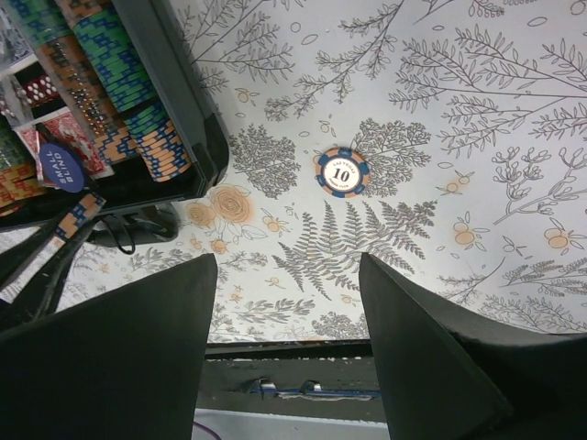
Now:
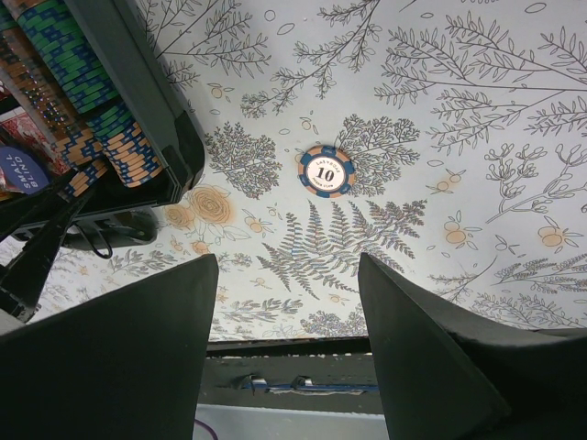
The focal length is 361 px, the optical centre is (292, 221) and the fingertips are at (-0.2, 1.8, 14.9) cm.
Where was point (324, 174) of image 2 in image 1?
[340, 175]
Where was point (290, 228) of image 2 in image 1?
[305, 228]
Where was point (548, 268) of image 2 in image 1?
[555, 270]
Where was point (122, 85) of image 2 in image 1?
[160, 85]
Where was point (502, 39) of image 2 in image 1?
[507, 50]
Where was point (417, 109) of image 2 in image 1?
[429, 114]
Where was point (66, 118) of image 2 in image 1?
[105, 117]
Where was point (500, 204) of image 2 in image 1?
[507, 206]
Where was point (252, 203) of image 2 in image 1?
[271, 203]
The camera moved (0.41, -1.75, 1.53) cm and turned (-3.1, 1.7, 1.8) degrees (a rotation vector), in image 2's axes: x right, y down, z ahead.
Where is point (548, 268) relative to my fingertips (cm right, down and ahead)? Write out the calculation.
In image 1: (555, 270)
Lens distortion: small
Without the rotation = (555, 270) rotated by (3.1, -1.7, -1.8) degrees = (539, 242)
Parallax in y = 242 − 268 = -26 px
Pixels from centre = 242 − 221 = 21 px
Depth = (focal length × move down − pixels from centre × move ahead) / parallax = (361 × (-1.75) − 21 × 1.53) / (-26) = (-631.75 − 32.13) / (-26) = -663.88 / (-26) = 25.5 cm
Right of the camera ≈ 18.4 cm
Down from the camera ≈ 3.4 cm
From the fingertips = (right, down, depth) − fingertips = (18.4, 3.4, 25.5) − (-0.2, 1.8, 14.9) = (18.6, 1.6, 10.6) cm
Between the fingers? no
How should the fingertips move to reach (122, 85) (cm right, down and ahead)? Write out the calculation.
In image 1: (160, 85)
Lens distortion: small
Without the rotation = (160, 85) rotated by (3.1, -1.7, -1.8) degrees = (140, 65)
Parallax in y = 65 − 85 = -20 px
Pixels from centre = 65 − 221 = -156 px
Depth = (focal length × move down − pixels from centre × move ahead) / parallax = (361 × (-1.75) − (-156) × 1.53) / (-20) = (-631.75 − (-238.68)) / (-20) = -393.07 / (-20) = 19.7 cm
Right of the camera = (x − centre x) × depth / focal length = (122 − 292) × 19.7 / 361 = -9.3 cm
Down from the camera = (y − centre y) × depth / focal length = (85 − 221) × 19.7 / 361 = -7.4 cm
From the fingertips = (right, down, depth) − fingertips = (-9.3, -7.4, 19.7) − (-0.2, 1.8, 14.9) = (-9.1, -9.2, 4.8) cm
Between the fingers? no
